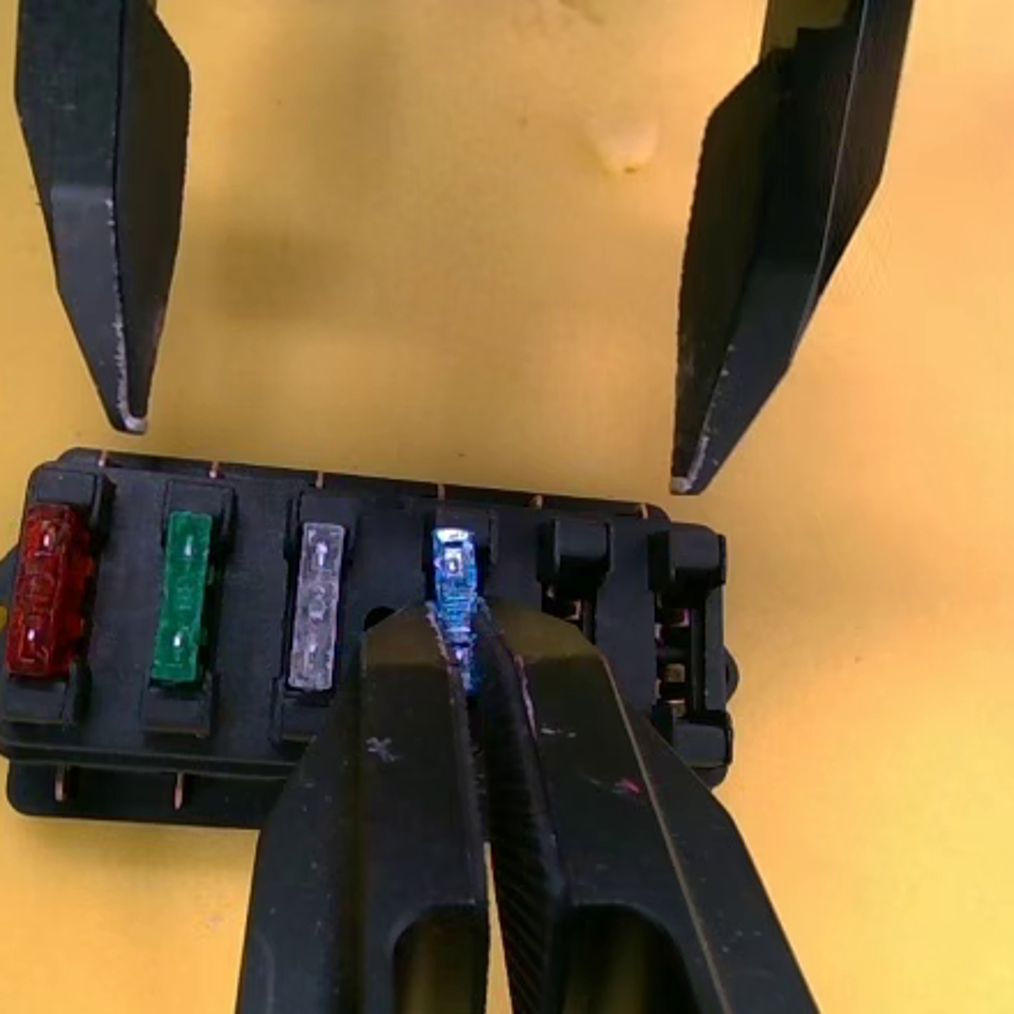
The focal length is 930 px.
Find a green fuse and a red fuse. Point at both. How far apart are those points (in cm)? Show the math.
Green fuse: pixel (187, 600), depth: about 11.4 cm
Red fuse: pixel (49, 595), depth: about 11.1 cm
Difference across the image: about 1.6 cm
Depth difference = 11.4 - 11.1 = 0.3 cm
Straight-line distance = sqrt(difference across the image^2 + depth difference^2) = sqrt(1.6^2 + 0.3^2) = 1.6 cm
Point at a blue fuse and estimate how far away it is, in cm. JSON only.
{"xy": [450, 568], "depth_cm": 11.3}
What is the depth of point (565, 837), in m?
0.062
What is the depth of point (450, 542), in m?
0.116
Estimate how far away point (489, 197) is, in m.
0.161
